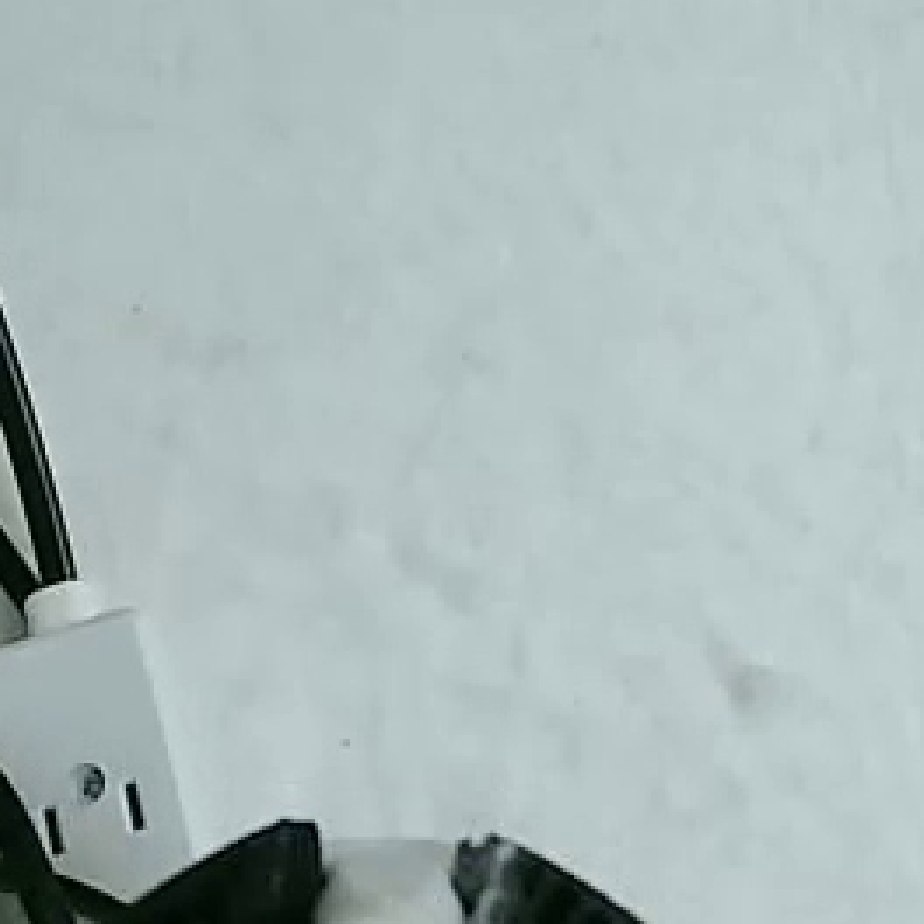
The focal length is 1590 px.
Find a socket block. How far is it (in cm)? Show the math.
Pixel: (89, 757)
Edges: (4, 769), (161, 721)
Span in pixels = sqrt((161 - 4)^2 + (769 - 721)^2) = 164 px
Physical span ≈ 2.3 cm
Depth = focal length * physical span / span in pixels = 1590 * 2.3 / 164 = 22.3 cm
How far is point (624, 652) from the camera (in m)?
0.248
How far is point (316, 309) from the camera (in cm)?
27.2
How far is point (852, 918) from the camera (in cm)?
23.2
